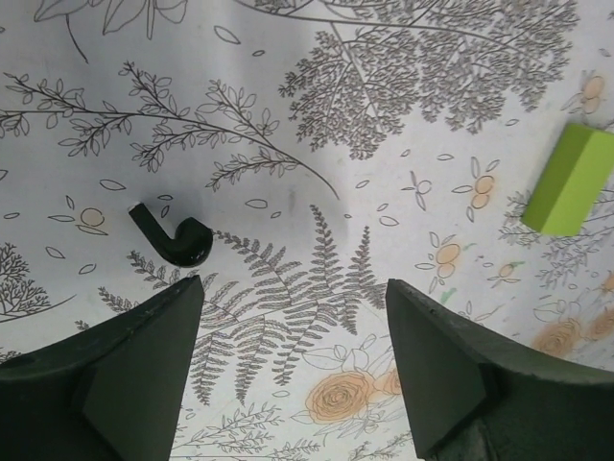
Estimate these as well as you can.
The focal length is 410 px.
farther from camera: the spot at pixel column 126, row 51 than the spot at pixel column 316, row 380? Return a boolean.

False

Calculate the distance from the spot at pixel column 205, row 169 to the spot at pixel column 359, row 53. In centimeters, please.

~6.7 centimeters

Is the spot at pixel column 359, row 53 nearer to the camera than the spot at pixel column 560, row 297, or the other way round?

The spot at pixel column 359, row 53

